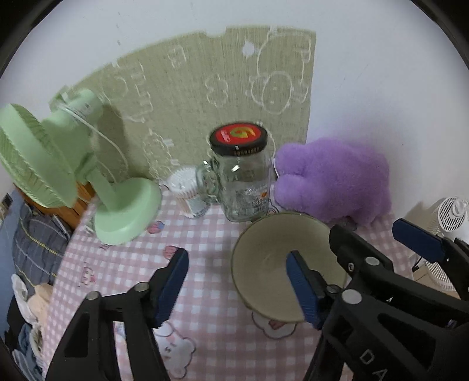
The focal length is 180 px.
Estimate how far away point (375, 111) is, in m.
0.213
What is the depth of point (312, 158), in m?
0.255
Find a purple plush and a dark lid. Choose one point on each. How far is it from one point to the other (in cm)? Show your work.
Purple plush: at (329, 179), depth ≈ 24.0 cm
Dark lid: at (240, 138), depth ≈ 20.1 cm
Difference in the image plane ≈ 14.0 cm
Depth difference = 24.0 - 20.1 = 3.9 cm
Total distance = √(difference in the image plane² + depth difference²) = √(14.0² + 3.9²) = 14.5 cm
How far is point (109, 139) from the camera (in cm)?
30.7
